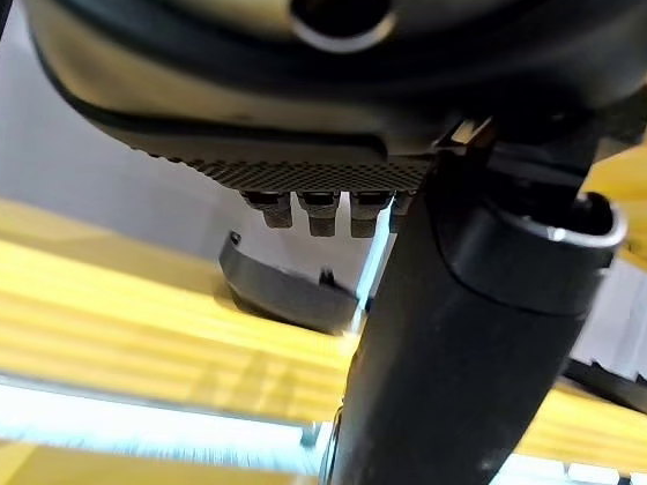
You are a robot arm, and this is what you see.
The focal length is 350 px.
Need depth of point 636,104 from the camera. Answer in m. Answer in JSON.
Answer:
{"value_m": 0.051}
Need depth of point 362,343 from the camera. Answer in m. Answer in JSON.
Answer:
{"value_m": 0.083}
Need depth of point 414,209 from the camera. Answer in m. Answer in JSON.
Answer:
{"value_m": 0.068}
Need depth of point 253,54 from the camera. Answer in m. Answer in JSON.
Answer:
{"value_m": 0.050}
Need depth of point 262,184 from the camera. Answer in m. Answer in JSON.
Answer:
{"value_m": 0.094}
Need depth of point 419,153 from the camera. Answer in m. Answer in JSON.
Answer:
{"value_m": 0.065}
